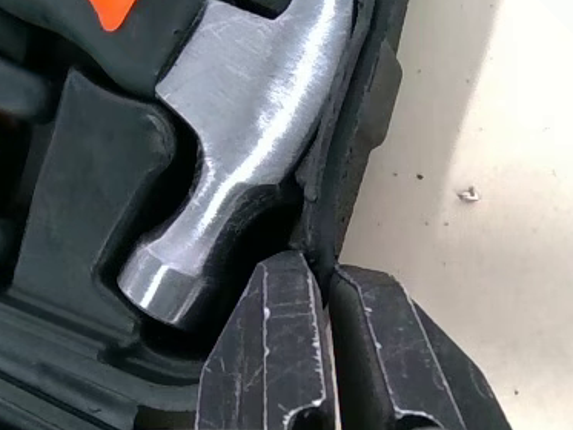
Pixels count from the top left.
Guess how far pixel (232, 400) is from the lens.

6.4 cm

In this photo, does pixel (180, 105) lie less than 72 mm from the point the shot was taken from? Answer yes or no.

No

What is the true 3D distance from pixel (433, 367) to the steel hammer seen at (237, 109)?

6.1 cm

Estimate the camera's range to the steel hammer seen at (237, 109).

11.0 cm

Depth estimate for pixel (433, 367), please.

6.9 cm

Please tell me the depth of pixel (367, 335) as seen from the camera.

7.4 cm

